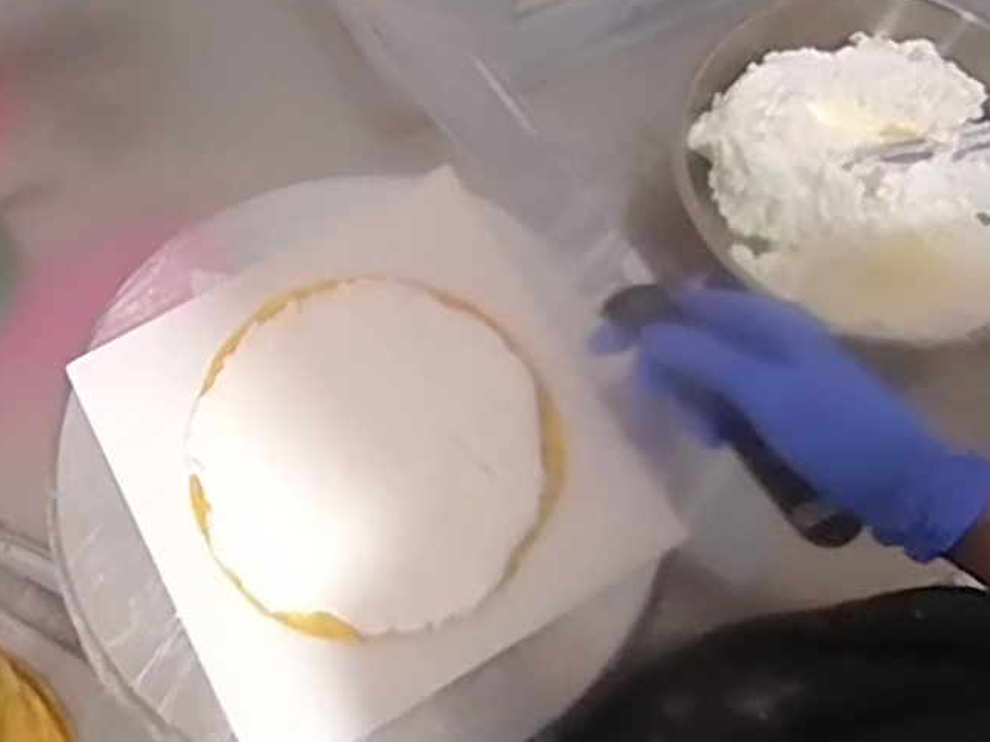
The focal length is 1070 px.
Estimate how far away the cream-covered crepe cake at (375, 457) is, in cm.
49.3
